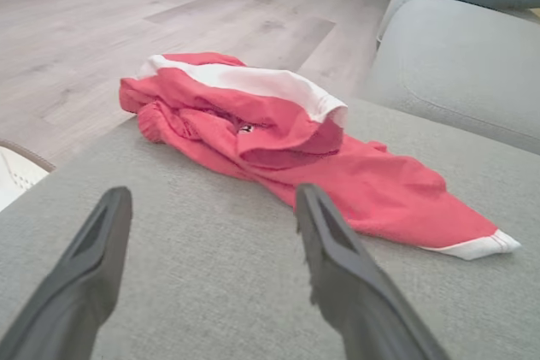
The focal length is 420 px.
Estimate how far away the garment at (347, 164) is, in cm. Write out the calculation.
Physical size ≈ 33.7 cm
Edges: (140, 70), (516, 241)
Apparent size = √((516 − 140)² + (241 − 70)²) = 413 px
Depth = focal length × physical size ÷ apparent size = 420 × 33.7 ÷ 413 = 34.3 cm
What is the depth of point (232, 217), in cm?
28.7
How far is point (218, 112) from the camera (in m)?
0.353
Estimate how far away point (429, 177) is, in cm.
32.8
